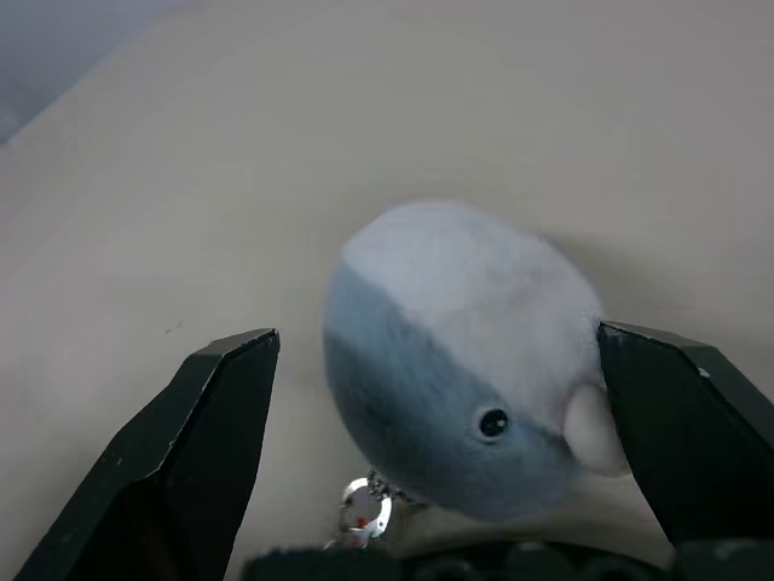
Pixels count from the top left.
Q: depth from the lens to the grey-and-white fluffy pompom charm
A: 8.8 centimeters
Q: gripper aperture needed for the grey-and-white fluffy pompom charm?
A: 5.8 centimeters
